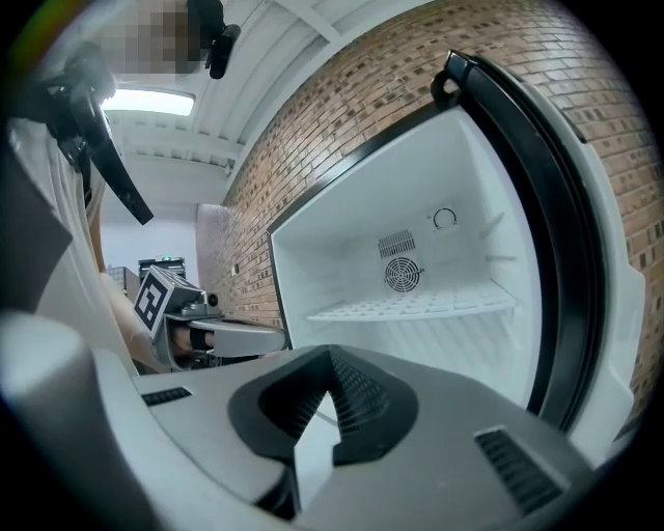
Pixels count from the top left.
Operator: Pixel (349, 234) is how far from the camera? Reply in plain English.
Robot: Relative to the camera, pixel (349, 234) sits at a depth of 40.9 cm.
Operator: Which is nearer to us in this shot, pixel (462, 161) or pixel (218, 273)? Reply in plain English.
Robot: Between pixel (218, 273) and pixel (462, 161), the nearer to the camera turns out to be pixel (462, 161).
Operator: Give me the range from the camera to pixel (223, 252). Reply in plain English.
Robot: The camera depth at pixel (223, 252) is 180.8 cm.
